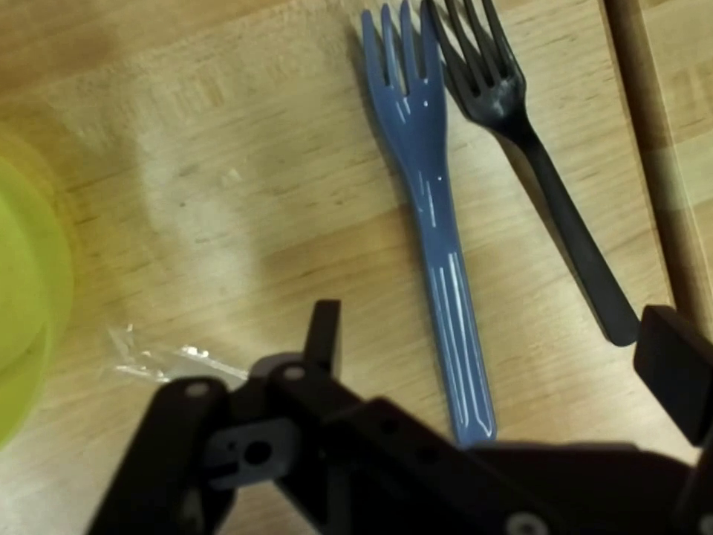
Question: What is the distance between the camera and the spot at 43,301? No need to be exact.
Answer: 0.20 metres.

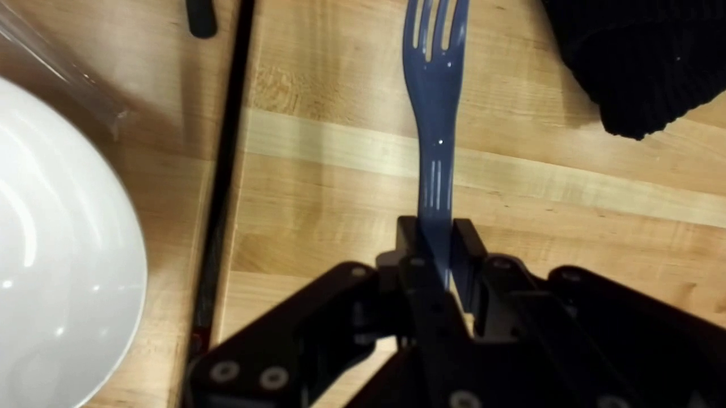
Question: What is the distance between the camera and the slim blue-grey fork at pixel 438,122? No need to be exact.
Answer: 0.17 metres.

